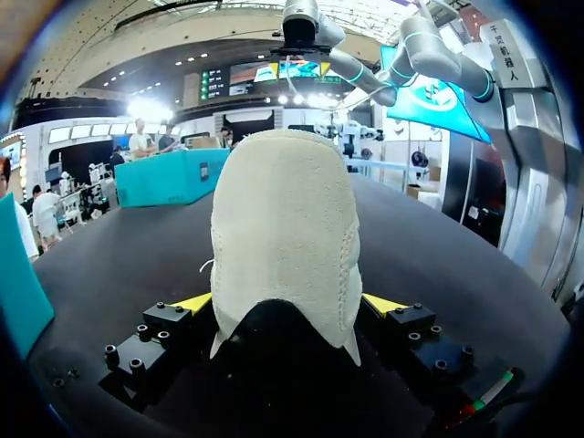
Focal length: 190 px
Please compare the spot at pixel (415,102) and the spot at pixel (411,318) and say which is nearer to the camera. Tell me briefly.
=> The spot at pixel (411,318) is nearer the lens.
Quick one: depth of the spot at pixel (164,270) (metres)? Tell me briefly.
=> Roughly 0.18 metres.
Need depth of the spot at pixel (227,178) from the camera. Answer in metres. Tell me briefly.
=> Its depth is about 0.06 metres.
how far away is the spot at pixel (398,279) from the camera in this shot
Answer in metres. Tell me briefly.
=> Roughly 0.17 metres.
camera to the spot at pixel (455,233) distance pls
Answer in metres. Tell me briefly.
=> Its depth is about 0.27 metres.
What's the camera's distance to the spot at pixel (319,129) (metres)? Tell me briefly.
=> Estimated at 2.58 metres.
